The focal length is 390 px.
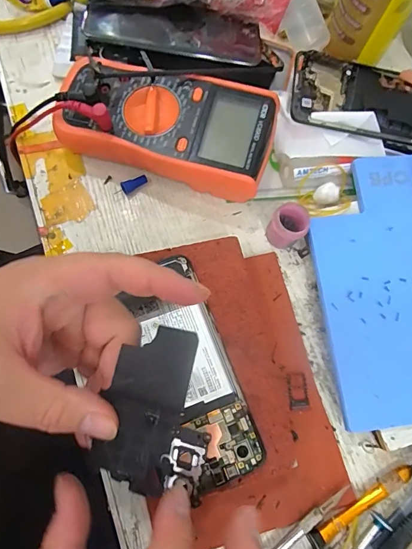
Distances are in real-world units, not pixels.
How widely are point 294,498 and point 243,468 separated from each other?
0.060m

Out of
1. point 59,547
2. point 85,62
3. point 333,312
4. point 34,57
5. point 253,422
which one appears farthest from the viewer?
point 34,57

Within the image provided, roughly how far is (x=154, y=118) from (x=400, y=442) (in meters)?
0.318

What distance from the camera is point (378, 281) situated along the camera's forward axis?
315mm

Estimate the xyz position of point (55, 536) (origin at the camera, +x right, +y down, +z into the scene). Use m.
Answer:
(-0.073, 0.127, 0.183)

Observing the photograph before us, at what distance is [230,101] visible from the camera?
1.063 ft

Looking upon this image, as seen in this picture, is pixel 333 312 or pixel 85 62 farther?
pixel 85 62

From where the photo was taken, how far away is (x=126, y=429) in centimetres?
19.3

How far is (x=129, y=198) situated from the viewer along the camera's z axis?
1.137ft

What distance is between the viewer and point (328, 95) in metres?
0.362

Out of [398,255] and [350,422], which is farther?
[398,255]

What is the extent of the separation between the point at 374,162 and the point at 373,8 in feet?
0.416

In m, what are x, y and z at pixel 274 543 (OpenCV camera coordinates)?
(0.049, 0.195, 0.275)

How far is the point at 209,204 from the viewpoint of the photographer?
35.0 cm

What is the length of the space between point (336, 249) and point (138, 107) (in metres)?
0.201

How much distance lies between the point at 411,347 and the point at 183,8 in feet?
1.225

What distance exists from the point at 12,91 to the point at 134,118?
0.135m

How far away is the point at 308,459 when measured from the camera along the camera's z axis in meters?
0.291

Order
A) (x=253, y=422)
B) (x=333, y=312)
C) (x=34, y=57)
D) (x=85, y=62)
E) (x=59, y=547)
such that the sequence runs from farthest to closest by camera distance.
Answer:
1. (x=34, y=57)
2. (x=85, y=62)
3. (x=333, y=312)
4. (x=253, y=422)
5. (x=59, y=547)

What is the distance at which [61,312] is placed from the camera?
19.4cm

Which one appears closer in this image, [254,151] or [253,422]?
[253,422]

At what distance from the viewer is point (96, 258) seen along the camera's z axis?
187mm

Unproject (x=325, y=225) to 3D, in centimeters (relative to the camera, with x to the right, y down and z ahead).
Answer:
(9.9, -4.0, 32.6)
